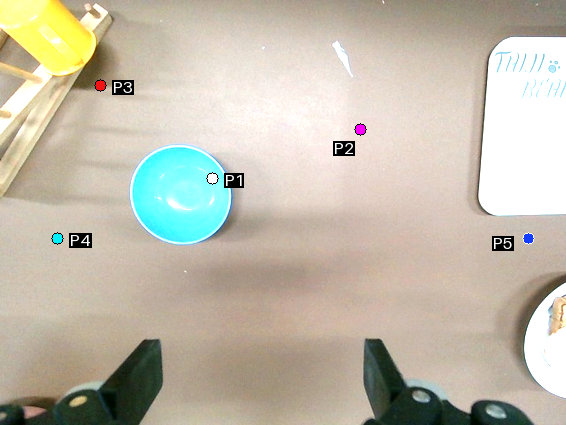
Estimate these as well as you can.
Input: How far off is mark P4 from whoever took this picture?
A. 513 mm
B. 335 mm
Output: A
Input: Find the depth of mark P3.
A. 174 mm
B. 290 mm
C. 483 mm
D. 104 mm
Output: C
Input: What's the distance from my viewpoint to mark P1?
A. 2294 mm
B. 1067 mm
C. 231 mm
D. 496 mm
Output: D
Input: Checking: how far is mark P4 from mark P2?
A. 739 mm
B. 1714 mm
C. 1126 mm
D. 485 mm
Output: D
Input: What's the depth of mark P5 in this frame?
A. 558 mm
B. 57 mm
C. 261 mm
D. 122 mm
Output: A
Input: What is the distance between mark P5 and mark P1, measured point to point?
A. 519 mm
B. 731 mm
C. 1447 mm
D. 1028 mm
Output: A
